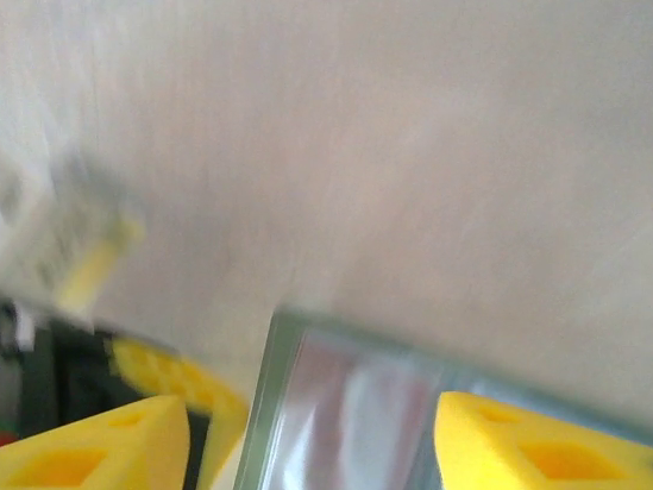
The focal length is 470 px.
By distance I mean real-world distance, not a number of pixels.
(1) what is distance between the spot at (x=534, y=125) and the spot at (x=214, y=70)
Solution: about 14.4cm
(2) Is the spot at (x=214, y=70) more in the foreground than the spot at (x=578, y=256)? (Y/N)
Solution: N
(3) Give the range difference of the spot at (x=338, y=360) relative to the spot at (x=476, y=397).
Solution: about 10.8cm
